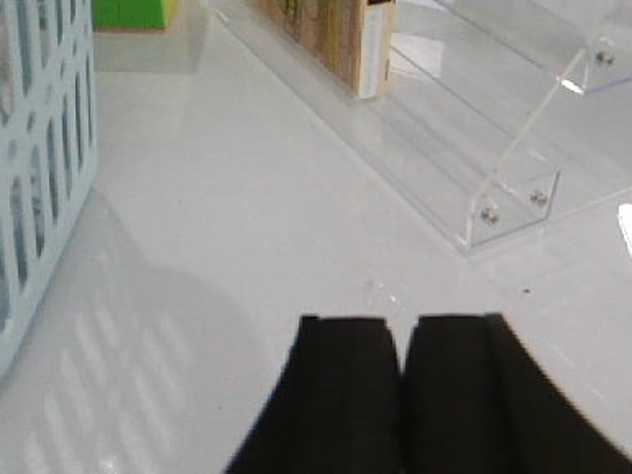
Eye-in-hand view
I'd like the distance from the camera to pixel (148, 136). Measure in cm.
45.0 cm
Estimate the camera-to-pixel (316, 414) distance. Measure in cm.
9.0 cm
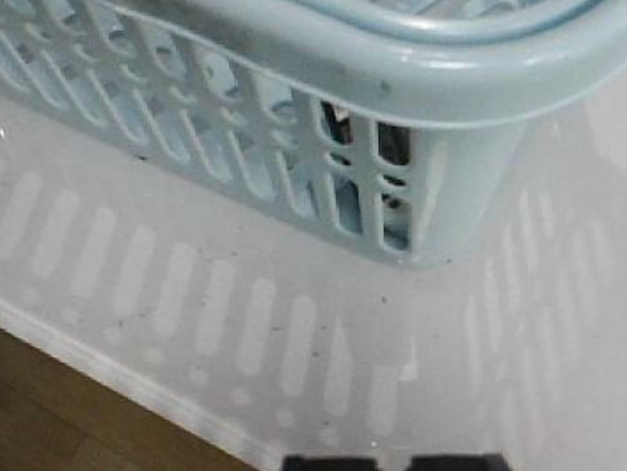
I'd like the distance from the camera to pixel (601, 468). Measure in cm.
32.9 cm
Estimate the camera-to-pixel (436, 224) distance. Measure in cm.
31.0 cm
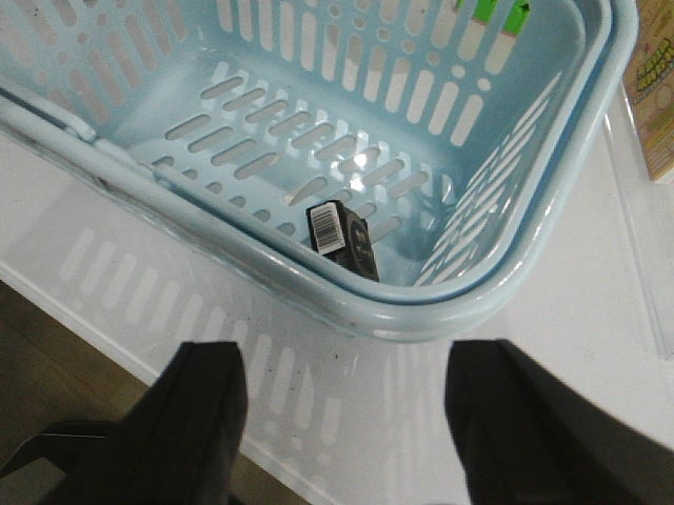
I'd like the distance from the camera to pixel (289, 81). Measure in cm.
43.3 cm
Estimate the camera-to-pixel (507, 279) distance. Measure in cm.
18.7 cm
